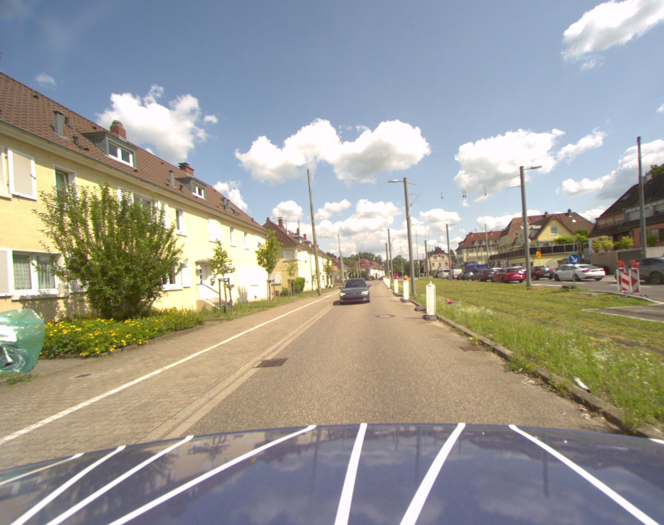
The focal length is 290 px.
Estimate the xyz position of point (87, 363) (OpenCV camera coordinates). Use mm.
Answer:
(-5392, 2274, 7029)

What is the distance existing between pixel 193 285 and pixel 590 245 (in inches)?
1886

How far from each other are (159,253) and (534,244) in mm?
59794

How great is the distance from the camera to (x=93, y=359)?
23.2ft

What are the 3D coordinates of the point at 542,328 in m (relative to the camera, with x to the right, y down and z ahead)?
(6.11, 1.89, 7.64)

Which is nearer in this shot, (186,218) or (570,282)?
(186,218)

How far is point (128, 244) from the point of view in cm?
940

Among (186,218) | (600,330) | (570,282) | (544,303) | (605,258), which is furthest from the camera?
(605,258)

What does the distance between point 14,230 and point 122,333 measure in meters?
4.84

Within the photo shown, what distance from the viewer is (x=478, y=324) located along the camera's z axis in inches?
321

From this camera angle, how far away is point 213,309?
16.9 meters

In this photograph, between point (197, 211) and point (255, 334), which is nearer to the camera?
point (255, 334)

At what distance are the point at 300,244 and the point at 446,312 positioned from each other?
31.9 meters

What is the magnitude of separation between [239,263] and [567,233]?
181ft

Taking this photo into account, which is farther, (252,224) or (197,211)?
(252,224)

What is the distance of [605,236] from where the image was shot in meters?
28.6

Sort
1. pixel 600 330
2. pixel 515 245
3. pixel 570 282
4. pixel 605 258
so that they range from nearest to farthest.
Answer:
1. pixel 600 330
2. pixel 570 282
3. pixel 605 258
4. pixel 515 245

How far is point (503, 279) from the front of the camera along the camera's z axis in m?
26.5

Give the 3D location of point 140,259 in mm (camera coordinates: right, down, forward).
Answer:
(-5245, -58, 8761)

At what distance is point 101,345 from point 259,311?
8626 mm

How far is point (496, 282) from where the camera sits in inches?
1049

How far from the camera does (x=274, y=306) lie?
1853 centimetres

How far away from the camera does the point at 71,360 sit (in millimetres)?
7223
